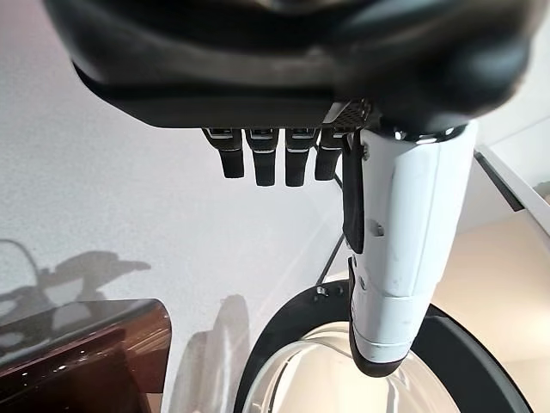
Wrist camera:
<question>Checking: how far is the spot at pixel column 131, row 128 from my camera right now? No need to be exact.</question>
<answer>About 0.75m</answer>
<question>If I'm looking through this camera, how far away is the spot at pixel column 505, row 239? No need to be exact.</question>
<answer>About 0.69m</answer>
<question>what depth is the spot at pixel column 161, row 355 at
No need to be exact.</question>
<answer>About 0.30m</answer>
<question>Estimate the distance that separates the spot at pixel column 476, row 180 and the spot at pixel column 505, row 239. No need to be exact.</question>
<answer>About 0.40m</answer>
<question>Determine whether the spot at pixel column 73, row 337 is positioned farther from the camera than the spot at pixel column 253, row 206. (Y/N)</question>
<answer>N</answer>
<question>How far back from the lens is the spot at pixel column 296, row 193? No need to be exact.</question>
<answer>About 1.23m</answer>
